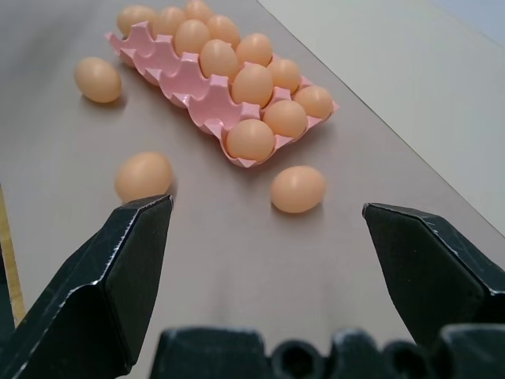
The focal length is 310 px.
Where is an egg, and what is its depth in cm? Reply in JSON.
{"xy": [298, 189], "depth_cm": 24.3}
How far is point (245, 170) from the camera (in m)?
0.284
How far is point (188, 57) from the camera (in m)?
0.317
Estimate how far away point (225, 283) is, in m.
0.215
